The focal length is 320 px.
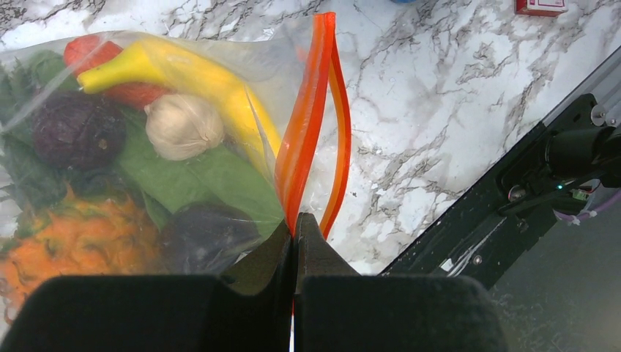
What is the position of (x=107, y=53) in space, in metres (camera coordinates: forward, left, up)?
(0.204, 0.134, 0.082)

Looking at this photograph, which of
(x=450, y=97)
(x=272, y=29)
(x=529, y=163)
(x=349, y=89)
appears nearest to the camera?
(x=272, y=29)

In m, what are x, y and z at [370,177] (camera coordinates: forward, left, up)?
(0.347, -0.063, 0.002)

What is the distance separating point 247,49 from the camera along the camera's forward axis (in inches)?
11.71

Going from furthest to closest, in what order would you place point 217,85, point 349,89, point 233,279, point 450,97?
point 450,97 → point 349,89 → point 217,85 → point 233,279

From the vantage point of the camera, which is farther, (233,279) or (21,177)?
(21,177)

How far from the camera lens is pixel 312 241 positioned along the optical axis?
10.5 cm

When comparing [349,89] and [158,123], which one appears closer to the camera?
[158,123]

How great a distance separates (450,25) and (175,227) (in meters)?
0.365

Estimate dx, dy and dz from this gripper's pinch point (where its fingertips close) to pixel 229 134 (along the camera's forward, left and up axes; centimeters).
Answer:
(8.8, 5.5, 5.2)

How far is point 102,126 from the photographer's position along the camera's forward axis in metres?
0.218

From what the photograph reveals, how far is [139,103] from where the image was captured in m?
0.215

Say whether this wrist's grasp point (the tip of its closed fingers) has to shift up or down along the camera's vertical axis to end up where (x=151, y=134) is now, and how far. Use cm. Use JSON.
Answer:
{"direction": "up", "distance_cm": 4.8}

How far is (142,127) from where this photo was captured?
0.729 ft

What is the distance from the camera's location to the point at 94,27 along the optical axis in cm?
26.1

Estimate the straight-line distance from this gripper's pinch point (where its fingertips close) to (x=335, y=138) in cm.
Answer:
19.6

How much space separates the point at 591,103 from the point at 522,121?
0.405 feet

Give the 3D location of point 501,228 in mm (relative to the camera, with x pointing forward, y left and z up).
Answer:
(405, -242, -62)

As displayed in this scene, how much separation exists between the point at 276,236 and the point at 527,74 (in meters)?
0.445

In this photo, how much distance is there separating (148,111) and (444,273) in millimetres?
358

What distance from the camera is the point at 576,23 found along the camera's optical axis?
42.9 cm

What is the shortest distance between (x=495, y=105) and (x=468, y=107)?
1.68 inches

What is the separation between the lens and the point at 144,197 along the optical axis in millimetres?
230

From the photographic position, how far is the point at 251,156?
250 millimetres

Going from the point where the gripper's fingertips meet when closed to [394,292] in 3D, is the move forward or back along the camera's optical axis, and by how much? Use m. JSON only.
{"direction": "back", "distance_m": 0.116}

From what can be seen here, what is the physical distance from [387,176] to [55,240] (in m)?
0.296

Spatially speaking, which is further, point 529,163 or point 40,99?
point 529,163
